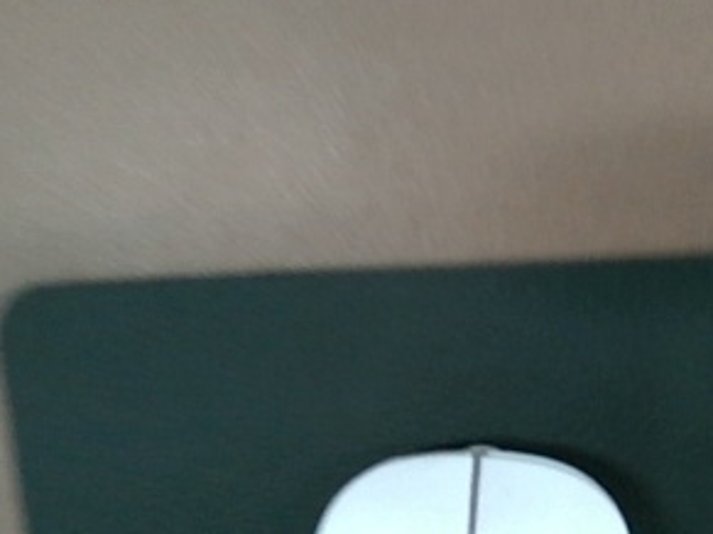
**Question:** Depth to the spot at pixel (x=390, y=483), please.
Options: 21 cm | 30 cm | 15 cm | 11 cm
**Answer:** 15 cm

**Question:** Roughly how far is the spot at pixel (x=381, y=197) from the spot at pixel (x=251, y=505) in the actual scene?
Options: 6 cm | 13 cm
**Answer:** 6 cm

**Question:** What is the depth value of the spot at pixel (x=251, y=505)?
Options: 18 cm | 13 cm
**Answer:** 18 cm

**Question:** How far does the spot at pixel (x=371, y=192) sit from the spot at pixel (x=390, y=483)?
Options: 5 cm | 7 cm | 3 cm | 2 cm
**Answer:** 5 cm

